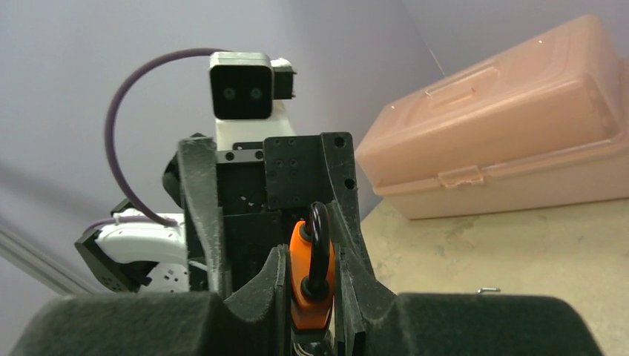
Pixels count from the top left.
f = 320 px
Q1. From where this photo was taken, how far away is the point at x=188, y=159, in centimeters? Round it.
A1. The point at x=188, y=159 has a depth from the camera of 20 cm.

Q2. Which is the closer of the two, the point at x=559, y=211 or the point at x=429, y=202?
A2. Looking at the point at x=559, y=211 and the point at x=429, y=202, the camera sits closer to the point at x=559, y=211.

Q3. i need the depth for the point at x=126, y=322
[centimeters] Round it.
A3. The point at x=126, y=322 appears at a camera distance of 3 cm.

